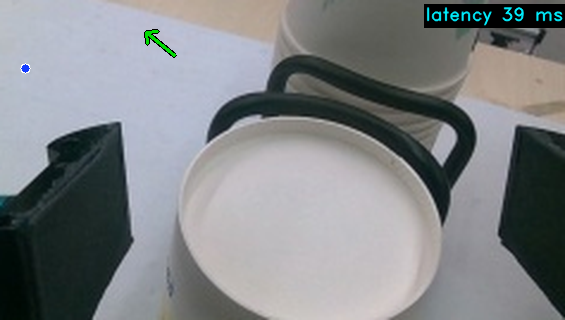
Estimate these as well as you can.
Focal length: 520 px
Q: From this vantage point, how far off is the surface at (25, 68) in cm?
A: 33.7 cm
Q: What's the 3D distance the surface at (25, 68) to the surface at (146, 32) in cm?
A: 9.1 cm
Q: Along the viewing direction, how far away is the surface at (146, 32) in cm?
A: 38.4 cm
